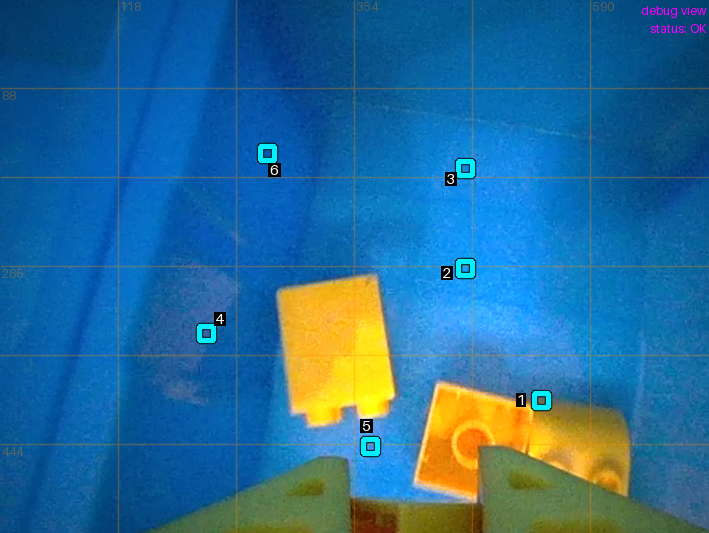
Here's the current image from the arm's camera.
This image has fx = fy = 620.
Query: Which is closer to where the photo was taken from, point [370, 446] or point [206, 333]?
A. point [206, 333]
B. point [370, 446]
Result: A. point [206, 333]
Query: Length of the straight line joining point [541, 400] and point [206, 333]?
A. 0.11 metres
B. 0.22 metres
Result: A. 0.11 metres
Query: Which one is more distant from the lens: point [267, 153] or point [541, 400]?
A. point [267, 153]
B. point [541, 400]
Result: B. point [541, 400]
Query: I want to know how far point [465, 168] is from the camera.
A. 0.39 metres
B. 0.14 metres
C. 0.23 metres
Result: C. 0.23 metres
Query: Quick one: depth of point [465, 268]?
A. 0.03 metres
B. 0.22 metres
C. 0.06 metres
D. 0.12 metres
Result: B. 0.22 metres
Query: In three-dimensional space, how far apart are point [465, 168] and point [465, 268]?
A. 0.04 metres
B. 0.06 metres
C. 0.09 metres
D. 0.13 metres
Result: A. 0.04 metres
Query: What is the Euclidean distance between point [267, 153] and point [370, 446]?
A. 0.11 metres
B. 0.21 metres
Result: A. 0.11 metres
